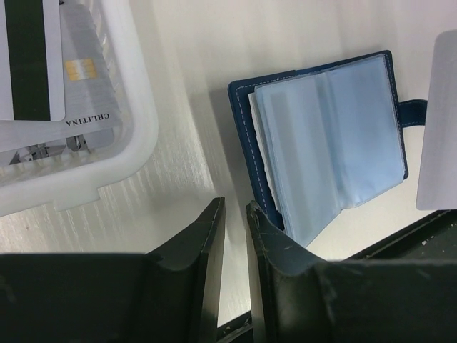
To keep a napkin apart from the grey card at column 437, row 192, which side of the photo, right or left, should it be placed on?
(A) left (B) right
(A)
If the card holder at column 338, row 174 were pushed directly toward the centre of the photo, which way would it move in the image, right or left?
(A) right (B) left
(B)
